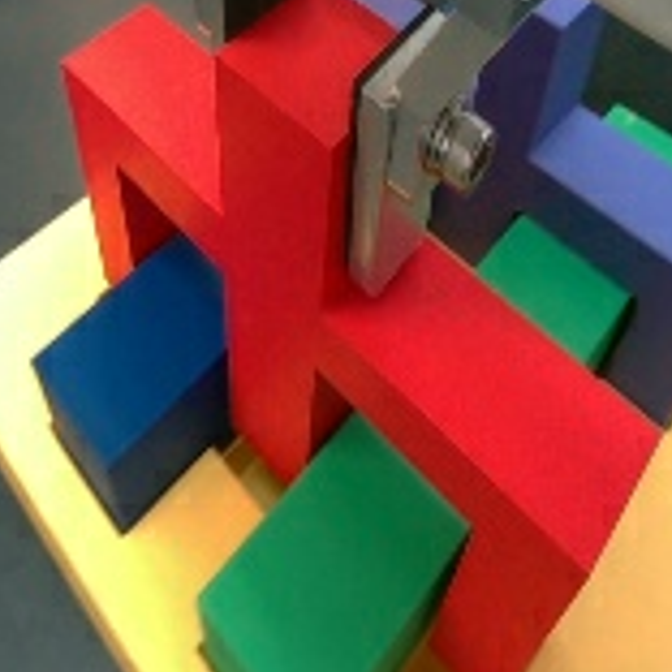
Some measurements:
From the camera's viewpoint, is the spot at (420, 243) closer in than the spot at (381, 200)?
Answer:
no
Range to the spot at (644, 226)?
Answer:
19.8cm
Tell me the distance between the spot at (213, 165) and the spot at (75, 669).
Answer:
14.6cm
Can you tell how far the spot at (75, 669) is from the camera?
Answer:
22.0cm
